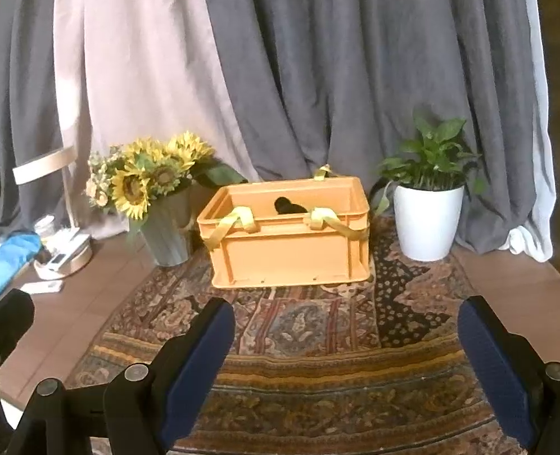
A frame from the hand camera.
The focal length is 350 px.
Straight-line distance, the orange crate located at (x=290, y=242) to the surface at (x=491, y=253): 42 centimeters.
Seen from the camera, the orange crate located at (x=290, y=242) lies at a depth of 59 centimeters.
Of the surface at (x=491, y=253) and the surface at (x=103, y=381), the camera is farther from the surface at (x=491, y=253).
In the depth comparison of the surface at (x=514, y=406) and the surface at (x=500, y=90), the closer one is the surface at (x=514, y=406).
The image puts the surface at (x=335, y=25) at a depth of 59 centimeters.
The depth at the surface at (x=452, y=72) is 55 centimeters.
